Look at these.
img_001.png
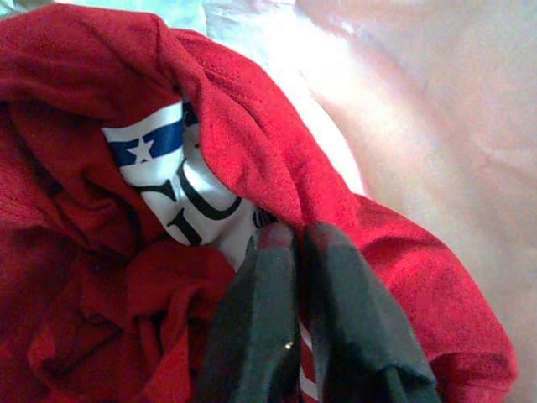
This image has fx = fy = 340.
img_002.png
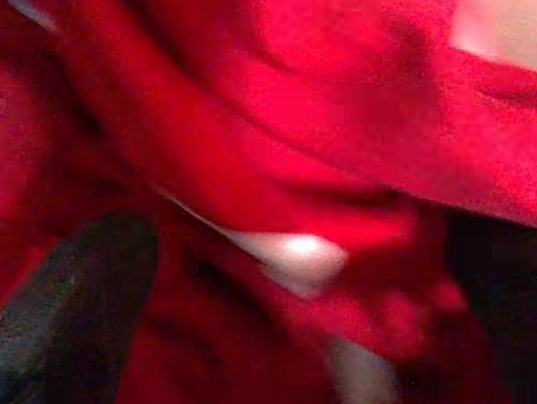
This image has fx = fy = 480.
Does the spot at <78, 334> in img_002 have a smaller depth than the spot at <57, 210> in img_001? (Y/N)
Y

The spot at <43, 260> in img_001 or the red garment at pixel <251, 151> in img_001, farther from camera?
the spot at <43, 260> in img_001

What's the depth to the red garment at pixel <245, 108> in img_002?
~8.3 centimetres

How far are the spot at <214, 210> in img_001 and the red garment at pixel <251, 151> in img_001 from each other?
~3.2 centimetres

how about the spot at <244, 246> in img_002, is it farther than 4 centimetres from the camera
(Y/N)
Y

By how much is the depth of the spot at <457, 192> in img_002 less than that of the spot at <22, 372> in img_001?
5.2 centimetres

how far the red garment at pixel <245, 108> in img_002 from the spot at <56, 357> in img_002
~4.8 centimetres

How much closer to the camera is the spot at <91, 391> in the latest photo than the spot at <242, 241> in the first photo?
5.2 centimetres

